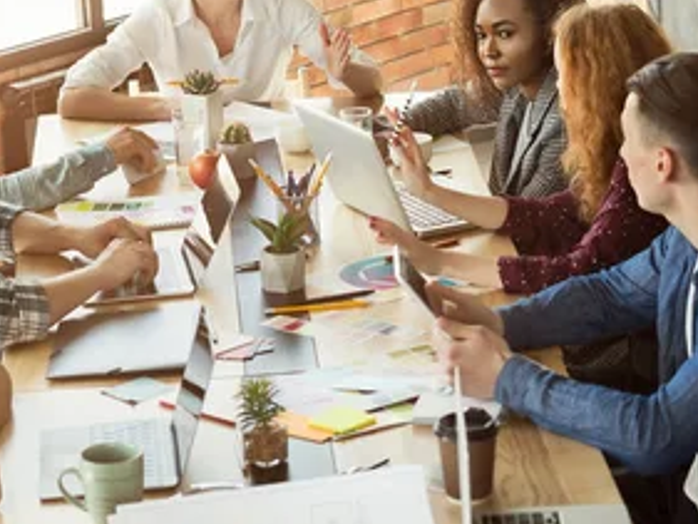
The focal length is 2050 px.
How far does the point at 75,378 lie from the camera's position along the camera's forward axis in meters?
3.59

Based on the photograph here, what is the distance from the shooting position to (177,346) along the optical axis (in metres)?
3.70

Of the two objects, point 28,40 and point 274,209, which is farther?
point 28,40

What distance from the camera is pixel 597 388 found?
10.3 feet

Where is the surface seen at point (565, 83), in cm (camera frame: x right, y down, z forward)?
(41, -34, 392)

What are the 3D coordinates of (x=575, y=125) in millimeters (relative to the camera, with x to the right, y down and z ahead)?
(433, -261, 3934)

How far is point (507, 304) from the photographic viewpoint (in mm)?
3857

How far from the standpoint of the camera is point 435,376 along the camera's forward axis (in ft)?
11.4

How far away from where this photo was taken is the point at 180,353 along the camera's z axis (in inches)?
144

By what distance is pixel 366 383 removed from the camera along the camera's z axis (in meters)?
3.45

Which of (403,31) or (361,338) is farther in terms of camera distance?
(403,31)

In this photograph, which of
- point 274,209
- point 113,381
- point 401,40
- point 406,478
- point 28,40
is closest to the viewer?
point 406,478

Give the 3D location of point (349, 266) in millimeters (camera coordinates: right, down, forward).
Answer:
(0, 10, 4108)

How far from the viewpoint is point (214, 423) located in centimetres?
336

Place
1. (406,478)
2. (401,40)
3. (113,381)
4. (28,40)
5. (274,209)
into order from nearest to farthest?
1. (406,478)
2. (113,381)
3. (274,209)
4. (28,40)
5. (401,40)

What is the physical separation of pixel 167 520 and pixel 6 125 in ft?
11.9

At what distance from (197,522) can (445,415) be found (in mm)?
432

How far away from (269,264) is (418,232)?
463 millimetres

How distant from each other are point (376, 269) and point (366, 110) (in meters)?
0.71

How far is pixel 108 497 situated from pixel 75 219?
165 centimetres

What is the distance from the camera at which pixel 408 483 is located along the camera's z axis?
115 inches

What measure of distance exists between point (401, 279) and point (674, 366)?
50 centimetres

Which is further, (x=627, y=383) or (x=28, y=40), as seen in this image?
(x=28, y=40)
